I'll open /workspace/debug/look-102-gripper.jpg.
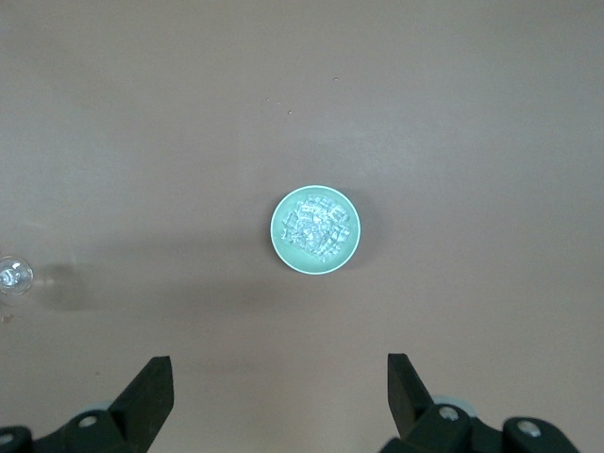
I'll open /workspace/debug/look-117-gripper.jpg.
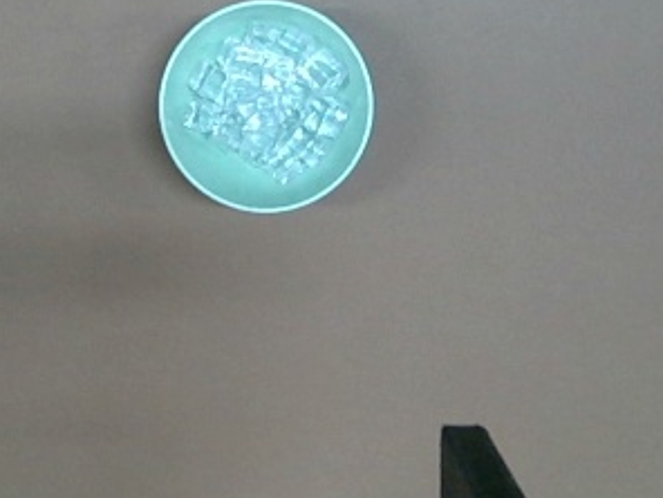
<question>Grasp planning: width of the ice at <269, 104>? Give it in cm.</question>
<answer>9.6 centimeters</answer>
